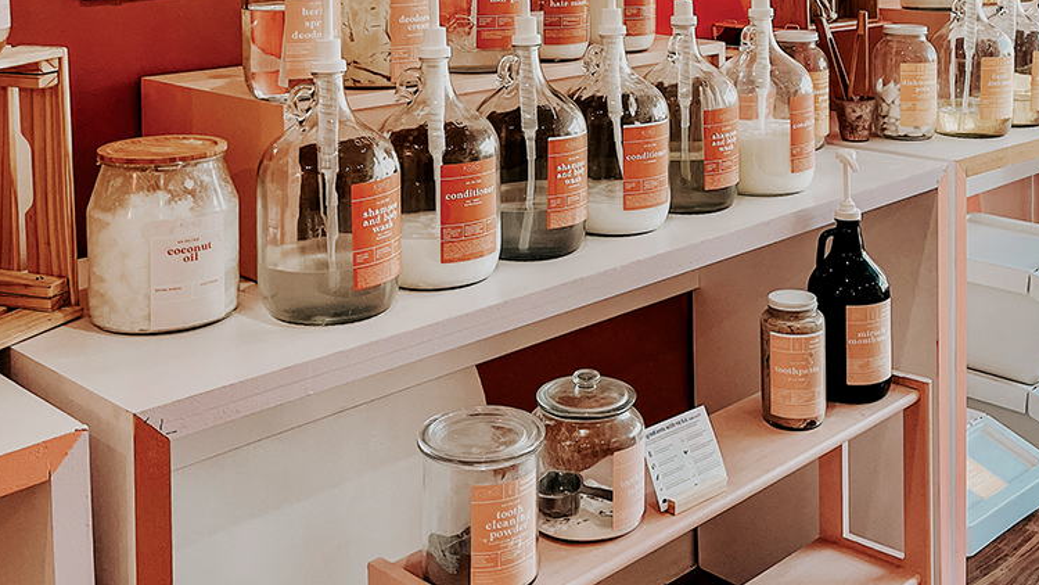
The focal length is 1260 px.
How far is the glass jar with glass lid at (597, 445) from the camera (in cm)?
147.5
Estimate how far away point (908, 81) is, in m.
2.174
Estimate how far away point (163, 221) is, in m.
1.279
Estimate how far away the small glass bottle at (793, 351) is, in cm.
175.7
